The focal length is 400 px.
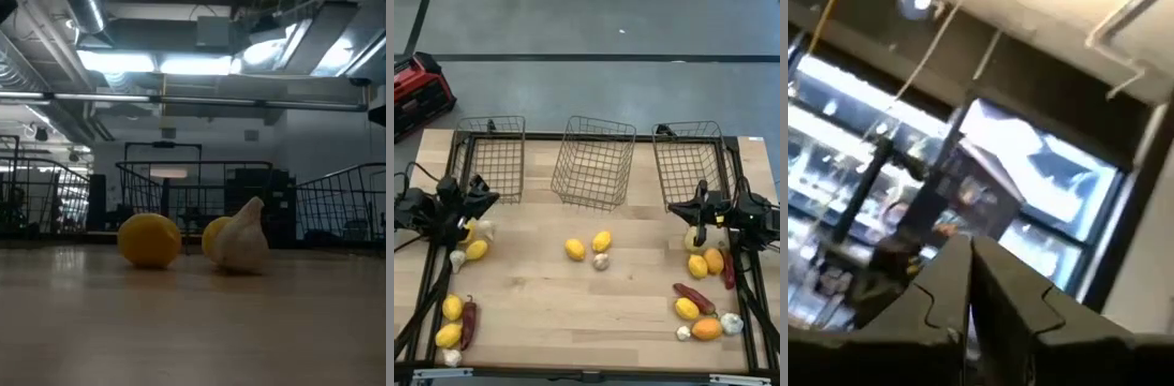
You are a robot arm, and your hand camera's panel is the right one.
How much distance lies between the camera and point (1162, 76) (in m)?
2.923

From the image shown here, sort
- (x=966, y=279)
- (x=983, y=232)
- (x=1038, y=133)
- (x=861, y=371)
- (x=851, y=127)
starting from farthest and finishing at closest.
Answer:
(x=1038, y=133) → (x=851, y=127) → (x=983, y=232) → (x=966, y=279) → (x=861, y=371)

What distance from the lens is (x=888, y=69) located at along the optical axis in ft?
9.169

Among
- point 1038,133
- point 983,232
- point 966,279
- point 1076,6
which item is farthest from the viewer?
point 1038,133

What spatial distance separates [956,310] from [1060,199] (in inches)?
124.53

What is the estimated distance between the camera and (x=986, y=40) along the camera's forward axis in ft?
9.647

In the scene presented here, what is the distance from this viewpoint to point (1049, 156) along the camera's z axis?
3.134 m

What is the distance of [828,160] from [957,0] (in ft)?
4.739

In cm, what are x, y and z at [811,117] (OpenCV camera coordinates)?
(-122.7, -54.6, 271.4)

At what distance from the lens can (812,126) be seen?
8.903 ft

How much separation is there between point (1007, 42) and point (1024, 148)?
794 millimetres

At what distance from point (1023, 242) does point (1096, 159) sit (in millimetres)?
841

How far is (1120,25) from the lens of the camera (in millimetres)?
2460

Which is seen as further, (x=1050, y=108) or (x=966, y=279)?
(x=1050, y=108)

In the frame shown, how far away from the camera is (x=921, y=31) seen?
9.320 ft

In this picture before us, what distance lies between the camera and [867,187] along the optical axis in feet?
3.618

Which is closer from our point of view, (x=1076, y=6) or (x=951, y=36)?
(x=1076, y=6)

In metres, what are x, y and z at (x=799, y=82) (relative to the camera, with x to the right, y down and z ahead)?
(-1.306, -0.796, 2.697)

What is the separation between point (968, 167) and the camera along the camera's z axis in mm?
1297

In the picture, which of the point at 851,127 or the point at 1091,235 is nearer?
the point at 851,127

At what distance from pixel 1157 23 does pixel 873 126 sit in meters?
1.900

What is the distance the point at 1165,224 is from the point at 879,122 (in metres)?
2.179

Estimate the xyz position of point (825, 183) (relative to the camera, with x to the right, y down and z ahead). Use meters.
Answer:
(-1.117, -0.066, 2.729)
